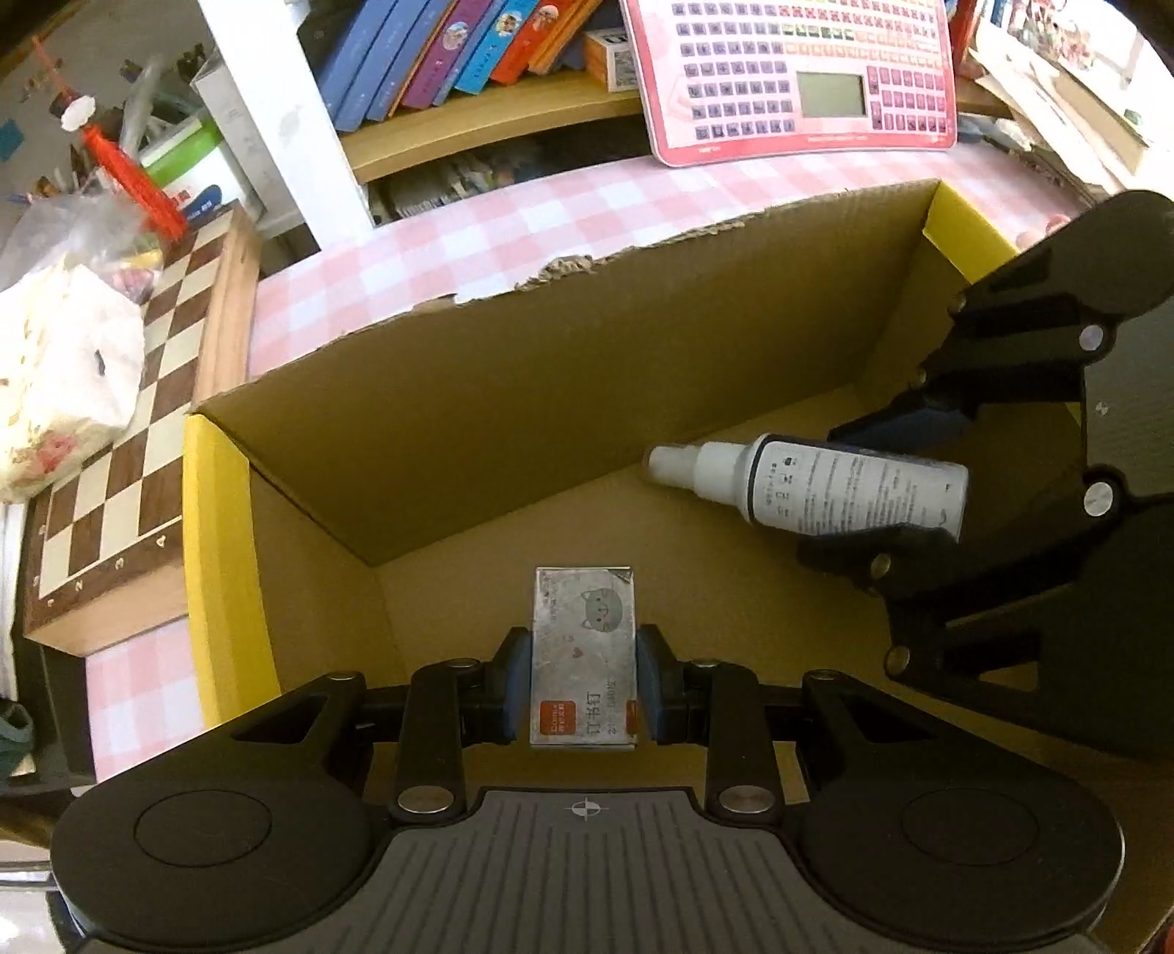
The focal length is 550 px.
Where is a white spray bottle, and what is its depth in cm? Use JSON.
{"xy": [830, 485], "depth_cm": 15.4}
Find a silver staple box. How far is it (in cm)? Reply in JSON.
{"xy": [585, 646], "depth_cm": 14.6}
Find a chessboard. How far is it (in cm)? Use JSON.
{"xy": [133, 456], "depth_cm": 19.4}
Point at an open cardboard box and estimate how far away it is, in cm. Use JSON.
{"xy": [470, 412], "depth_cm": 15.2}
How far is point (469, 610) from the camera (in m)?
0.20
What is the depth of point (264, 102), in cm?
20.6
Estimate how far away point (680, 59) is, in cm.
26.6
